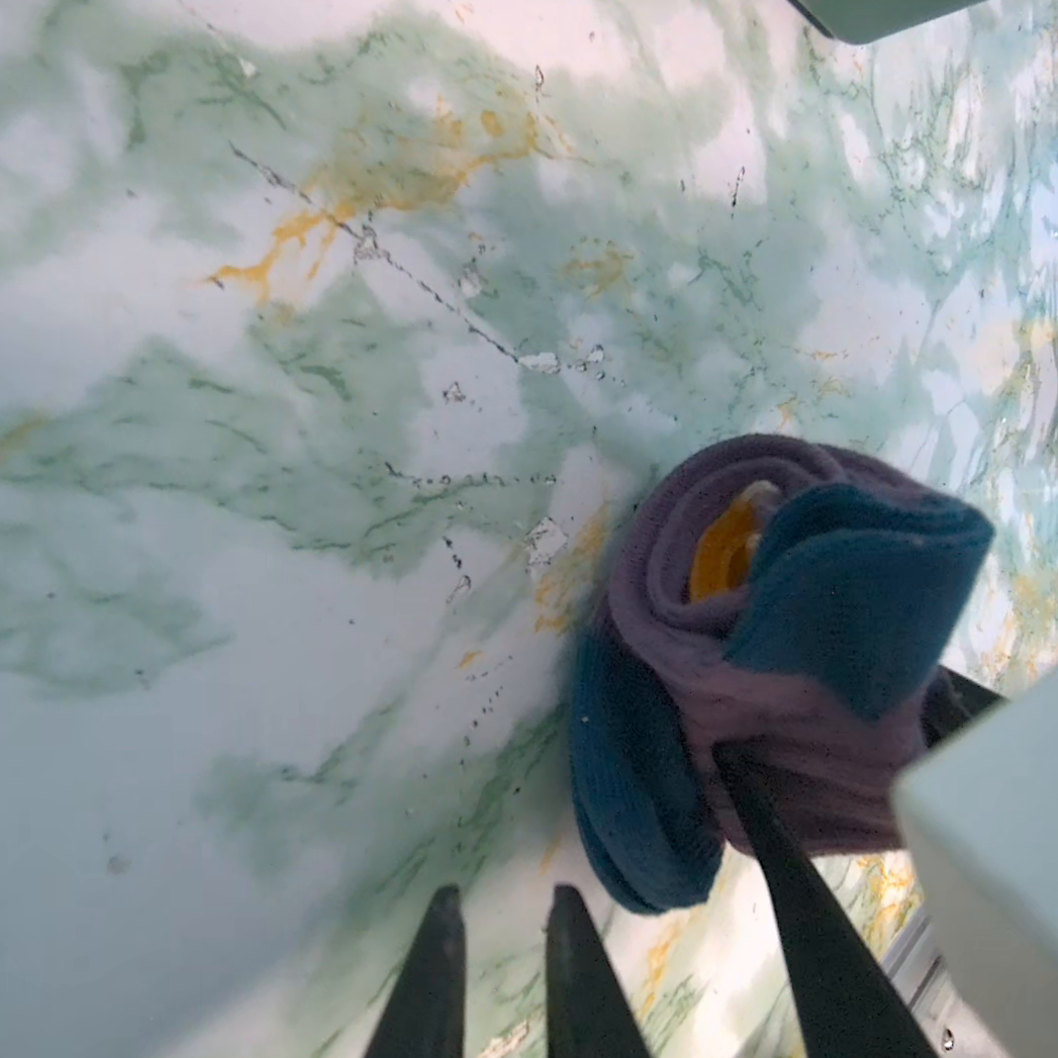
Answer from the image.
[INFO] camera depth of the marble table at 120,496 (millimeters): 93
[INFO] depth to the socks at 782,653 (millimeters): 121
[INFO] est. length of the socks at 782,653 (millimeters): 99
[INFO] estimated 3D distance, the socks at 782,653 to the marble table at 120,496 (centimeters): 10.9
